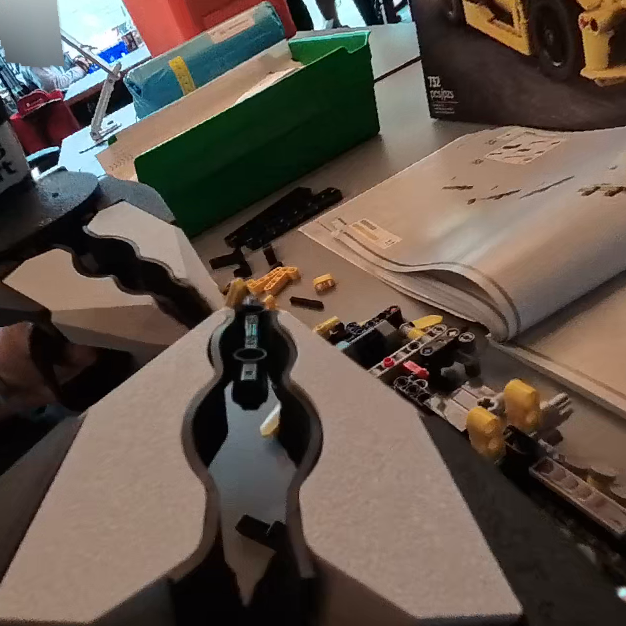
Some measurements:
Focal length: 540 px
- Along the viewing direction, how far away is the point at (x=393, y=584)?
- 65 millimetres.
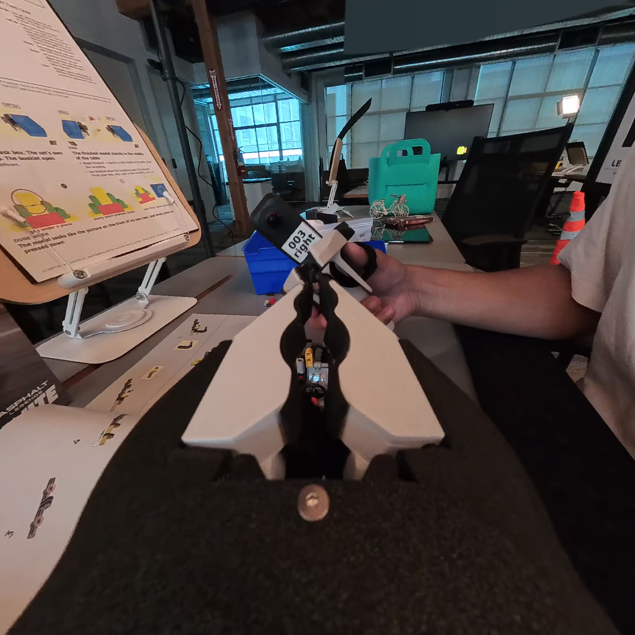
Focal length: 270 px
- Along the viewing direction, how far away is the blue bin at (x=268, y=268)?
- 541 millimetres.
